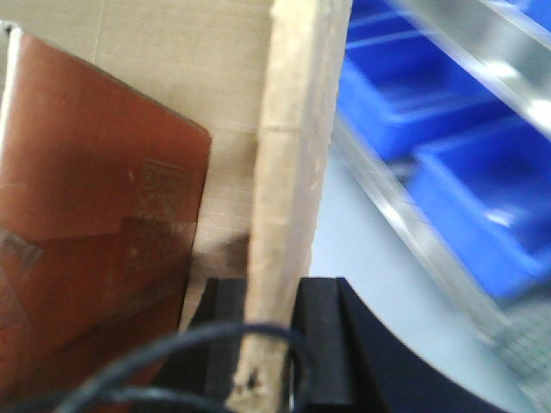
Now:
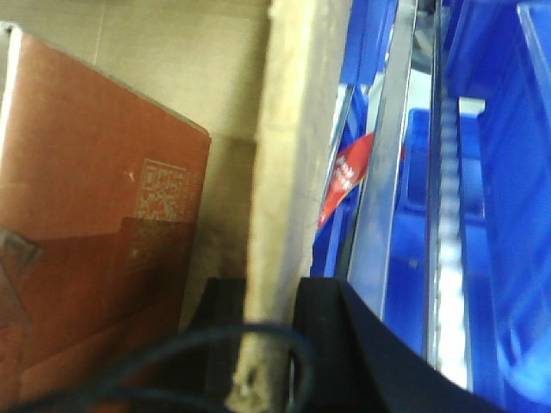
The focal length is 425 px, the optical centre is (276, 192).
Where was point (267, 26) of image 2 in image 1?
[268, 25]
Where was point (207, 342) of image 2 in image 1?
on the gripper
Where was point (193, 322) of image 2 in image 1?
on the gripper
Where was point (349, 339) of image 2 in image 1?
on the gripper
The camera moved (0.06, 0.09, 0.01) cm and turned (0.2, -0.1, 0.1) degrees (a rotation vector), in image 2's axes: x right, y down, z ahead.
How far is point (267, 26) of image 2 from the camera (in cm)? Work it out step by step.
Same point in image 1: (268, 25)
Lens distortion: small
With the camera's turn undone = (268, 25) rotated by (-0.2, 0.1, -0.1) degrees = (268, 27)
Disparity in x = 268 - 267 = 1 px, too small to triangulate
Estimated depth ≈ 28.3 cm
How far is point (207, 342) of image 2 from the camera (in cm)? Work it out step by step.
Same point in image 1: it moves with the camera, so can't triangulate
Estimated depth ≈ 8.3 cm
